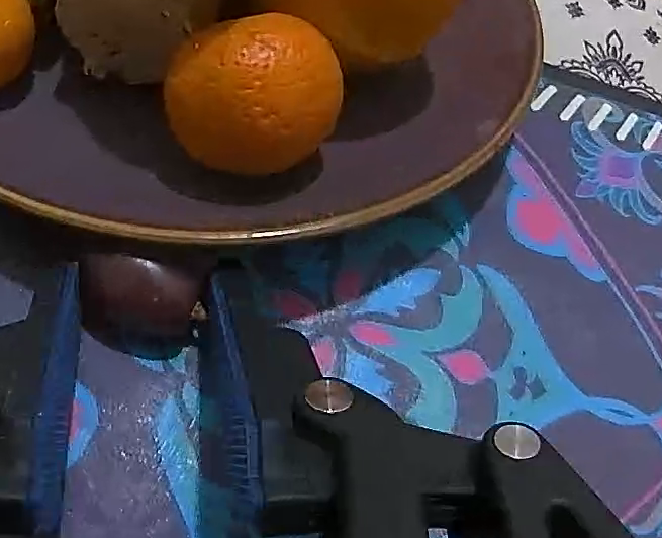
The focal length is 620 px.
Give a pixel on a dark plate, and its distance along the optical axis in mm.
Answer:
(487,74), 153 mm

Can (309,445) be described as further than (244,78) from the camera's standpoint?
No

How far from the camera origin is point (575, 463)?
0.127m

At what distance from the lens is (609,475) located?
0.126m

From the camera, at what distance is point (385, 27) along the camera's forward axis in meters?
0.128

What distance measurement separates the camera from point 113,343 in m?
0.120

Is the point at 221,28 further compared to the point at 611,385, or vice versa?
the point at 611,385

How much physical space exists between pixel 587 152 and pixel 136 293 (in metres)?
0.130

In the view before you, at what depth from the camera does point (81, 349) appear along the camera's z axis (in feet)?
0.384

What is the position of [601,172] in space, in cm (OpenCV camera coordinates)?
(7.9, -2.2, 16.7)

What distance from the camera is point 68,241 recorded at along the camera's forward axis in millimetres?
128

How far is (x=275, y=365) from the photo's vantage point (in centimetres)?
9.4

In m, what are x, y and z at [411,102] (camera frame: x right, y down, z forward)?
(0.021, -0.040, 0.152)

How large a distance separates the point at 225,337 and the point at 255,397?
1.7 centimetres

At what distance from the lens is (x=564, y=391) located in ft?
0.440

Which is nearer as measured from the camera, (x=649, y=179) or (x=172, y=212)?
(x=172, y=212)

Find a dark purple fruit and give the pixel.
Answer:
(144, 290)

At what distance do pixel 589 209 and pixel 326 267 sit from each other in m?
0.076

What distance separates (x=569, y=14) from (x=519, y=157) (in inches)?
2.73
